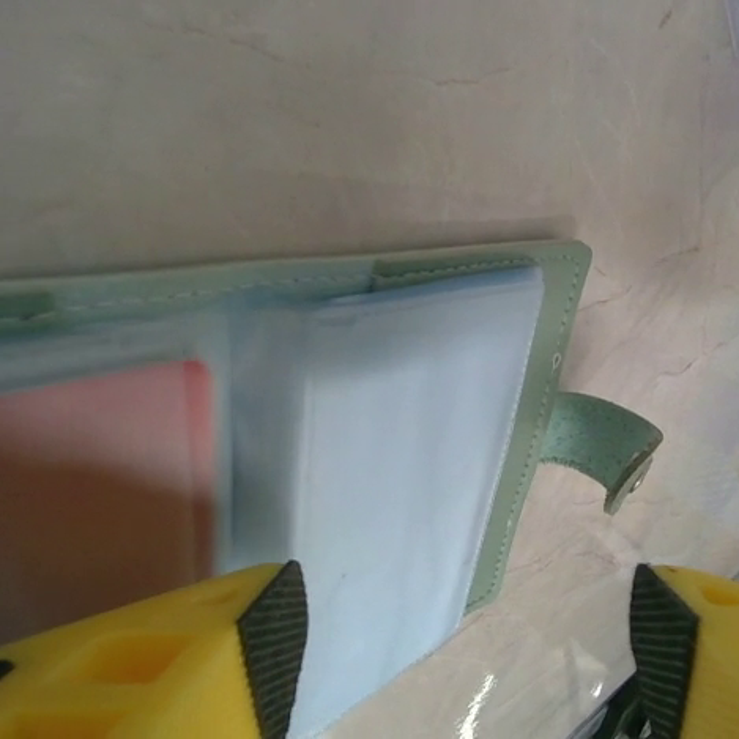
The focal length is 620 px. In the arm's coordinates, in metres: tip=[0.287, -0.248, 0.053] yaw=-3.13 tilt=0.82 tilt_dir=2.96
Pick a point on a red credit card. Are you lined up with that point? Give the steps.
Red credit card: pixel (87, 486)
Spot straight below the gripper: (356, 506)
Offset right in the picture ≈ -0.035 m
Offset up in the picture ≈ 0.026 m
Picture right, in the arm's axes = (cos(yaw), sin(yaw)) = (cos(-3.13), sin(-3.13)) = (-1.000, -0.012)
Picture up, in the arm's axes = (-sin(yaw), cos(yaw)) = (0.012, -1.000)
Move = offset right × picture right + offset up × picture up = -0.035 × (-1.000, -0.012) + 0.026 × (0.012, -1.000) = (0.035, -0.026) m
Goal = tip + move = (0.287, -0.248) + (0.035, -0.026) = (0.322, -0.274) m
Distance to move = √(0.035² + (-0.026)²) = 0.044 m
Lined up (within 0.02 m)? 0.044 ≥ 0.02, so no
